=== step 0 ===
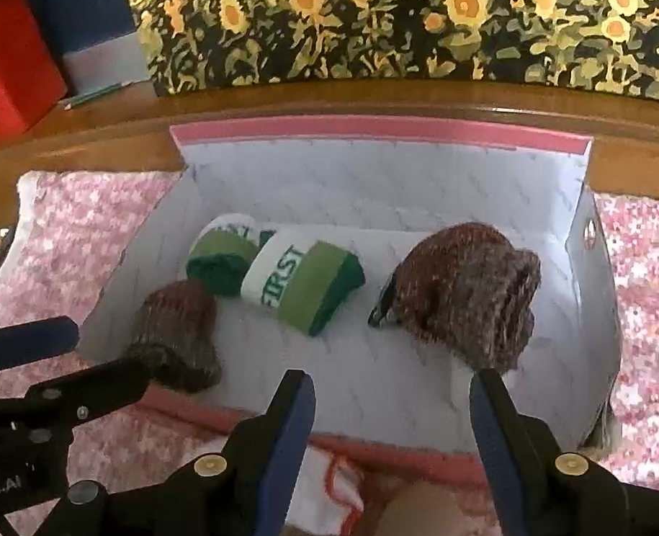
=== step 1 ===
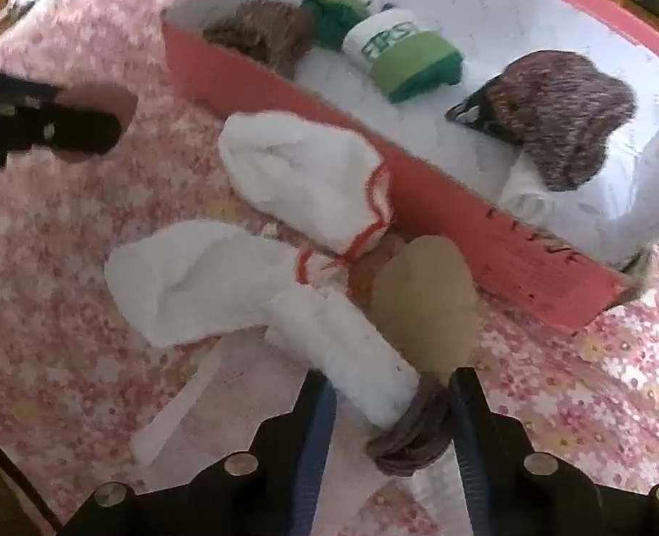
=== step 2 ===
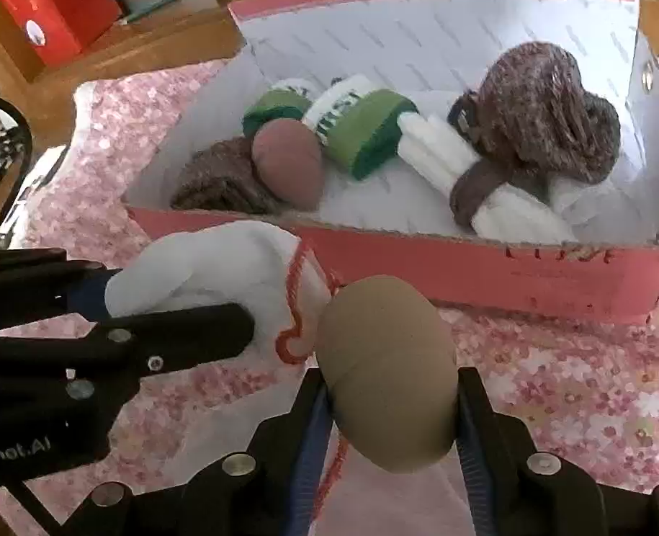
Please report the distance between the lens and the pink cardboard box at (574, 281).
The depth is 0.139 m.
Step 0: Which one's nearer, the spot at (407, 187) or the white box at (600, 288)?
That's the white box at (600, 288).
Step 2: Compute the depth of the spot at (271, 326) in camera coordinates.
It's 0.130 m away.
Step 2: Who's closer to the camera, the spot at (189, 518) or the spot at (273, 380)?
The spot at (189, 518) is closer to the camera.
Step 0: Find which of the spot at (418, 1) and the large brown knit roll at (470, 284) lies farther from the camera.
The spot at (418, 1) is the farther one.
